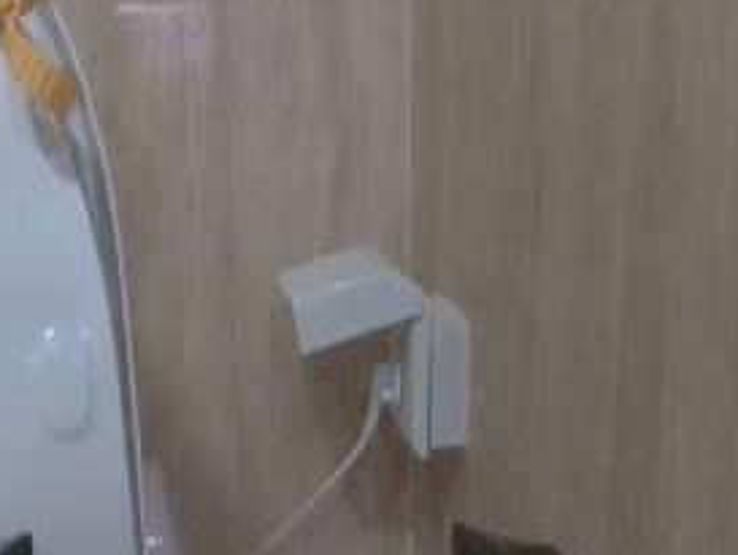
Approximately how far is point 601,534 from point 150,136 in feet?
1.600

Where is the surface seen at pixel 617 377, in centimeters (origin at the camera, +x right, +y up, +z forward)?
(14.2, -4.4, 54.3)

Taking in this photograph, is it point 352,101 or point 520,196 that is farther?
point 352,101

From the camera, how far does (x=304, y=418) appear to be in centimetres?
88.2

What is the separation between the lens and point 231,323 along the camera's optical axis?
0.858 meters

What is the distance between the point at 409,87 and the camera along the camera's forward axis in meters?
0.878

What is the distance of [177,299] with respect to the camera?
0.841 meters

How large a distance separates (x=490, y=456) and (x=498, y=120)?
19.7cm

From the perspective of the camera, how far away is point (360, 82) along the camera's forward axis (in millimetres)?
868

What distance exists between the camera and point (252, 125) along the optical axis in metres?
0.845

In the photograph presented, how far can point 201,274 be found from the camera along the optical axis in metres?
0.846

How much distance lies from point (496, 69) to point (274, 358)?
12.46 inches

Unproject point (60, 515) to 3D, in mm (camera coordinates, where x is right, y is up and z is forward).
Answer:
(-176, -102, 475)

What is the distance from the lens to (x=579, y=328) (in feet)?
1.908

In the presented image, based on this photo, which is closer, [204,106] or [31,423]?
[31,423]

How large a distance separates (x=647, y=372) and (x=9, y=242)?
14.51 inches

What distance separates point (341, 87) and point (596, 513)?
42.0cm

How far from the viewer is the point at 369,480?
87.5 centimetres

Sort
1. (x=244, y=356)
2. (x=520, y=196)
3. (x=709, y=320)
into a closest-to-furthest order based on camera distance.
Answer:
(x=709, y=320), (x=520, y=196), (x=244, y=356)

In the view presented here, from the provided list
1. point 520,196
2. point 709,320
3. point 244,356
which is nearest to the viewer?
point 709,320

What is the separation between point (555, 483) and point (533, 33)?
23.1 cm

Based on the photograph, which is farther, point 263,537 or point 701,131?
point 263,537

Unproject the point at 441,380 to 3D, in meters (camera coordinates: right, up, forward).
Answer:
(0.057, -0.063, 0.742)
